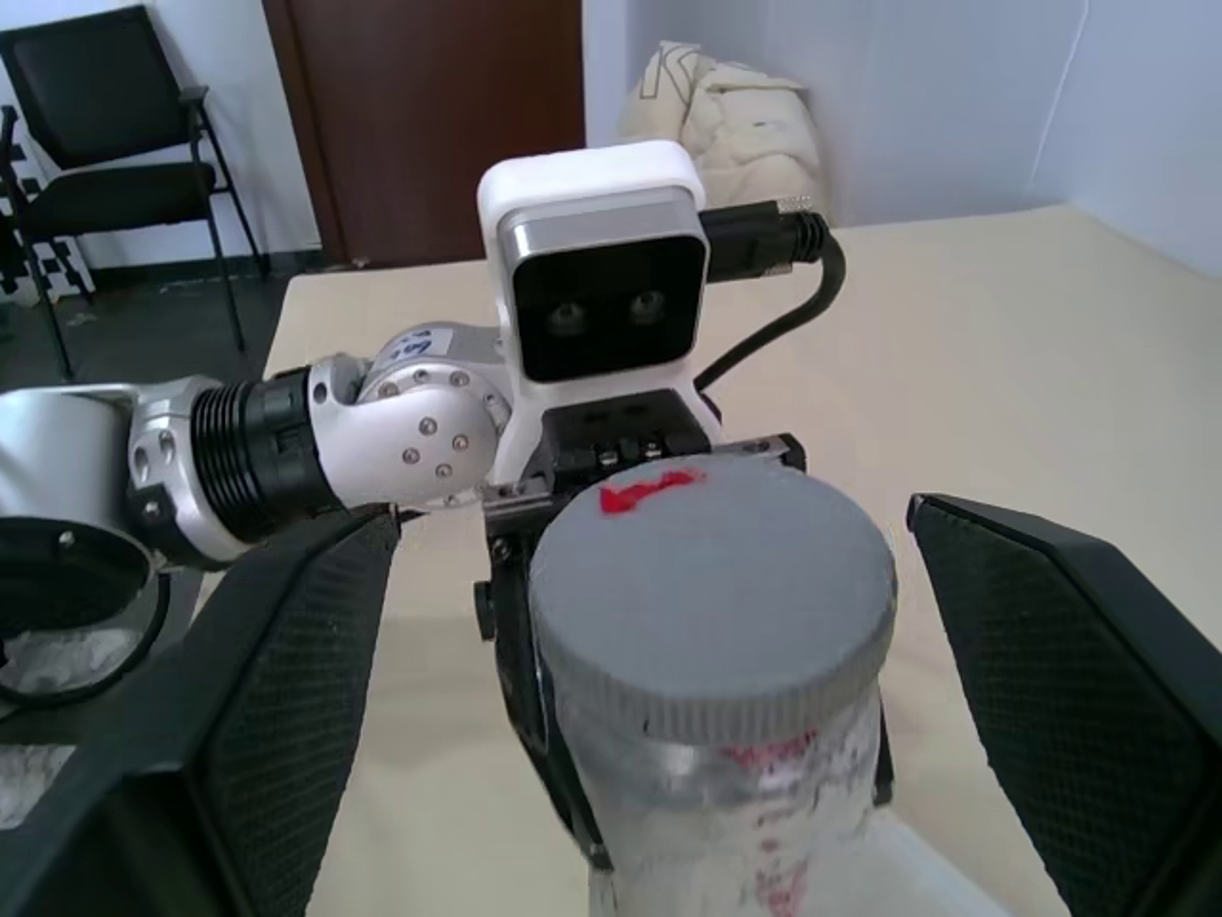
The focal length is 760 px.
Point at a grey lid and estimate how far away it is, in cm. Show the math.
Position in the image: (718, 612)
Edge pixels: (531, 600), (894, 600)
Size in pixels = 894 - 531 = 363 px
Real size: about 4.1 cm
Distance = focal length * real size / size in pixels = 760 * 4.1 / 363 = 8.6 cm
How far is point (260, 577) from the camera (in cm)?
7.3
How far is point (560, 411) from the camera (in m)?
0.17
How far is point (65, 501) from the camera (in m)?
0.22
